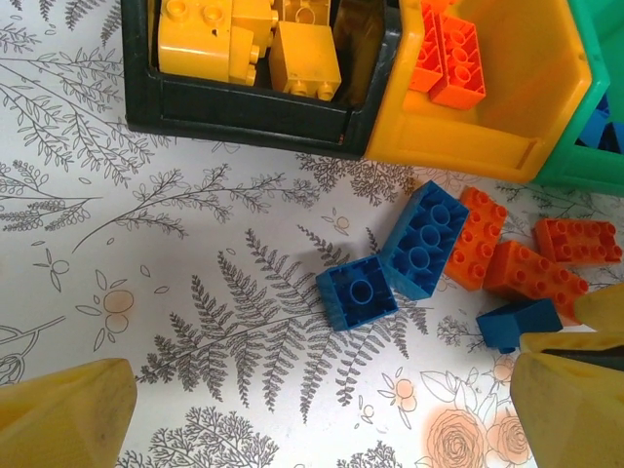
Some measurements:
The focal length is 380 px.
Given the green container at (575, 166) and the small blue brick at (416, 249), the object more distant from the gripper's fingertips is the green container.
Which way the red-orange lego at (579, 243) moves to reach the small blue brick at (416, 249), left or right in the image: left.
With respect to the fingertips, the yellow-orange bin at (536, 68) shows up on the right side of the frame.
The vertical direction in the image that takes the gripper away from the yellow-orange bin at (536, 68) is down.
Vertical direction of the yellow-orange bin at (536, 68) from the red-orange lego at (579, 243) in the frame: up
